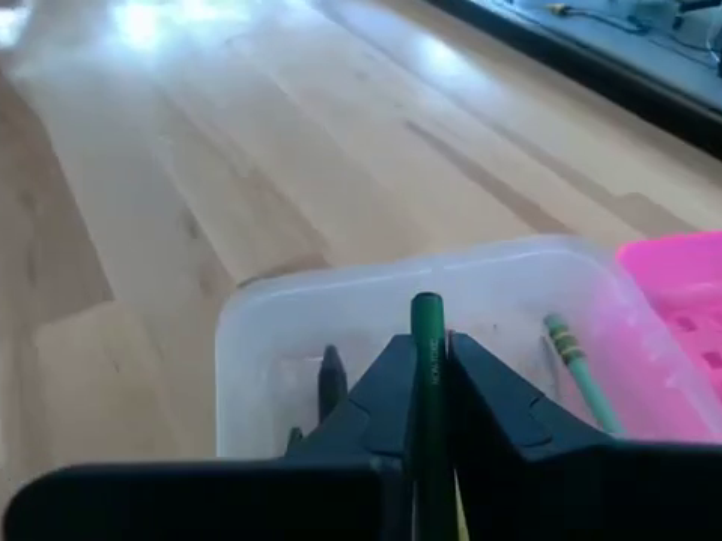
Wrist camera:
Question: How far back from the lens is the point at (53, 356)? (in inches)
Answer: 7.1 in

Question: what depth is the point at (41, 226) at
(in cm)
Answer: 22.7 cm

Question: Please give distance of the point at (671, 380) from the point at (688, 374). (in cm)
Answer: 0.6 cm

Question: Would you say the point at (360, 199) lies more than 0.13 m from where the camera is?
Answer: Yes

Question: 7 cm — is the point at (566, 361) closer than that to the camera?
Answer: No

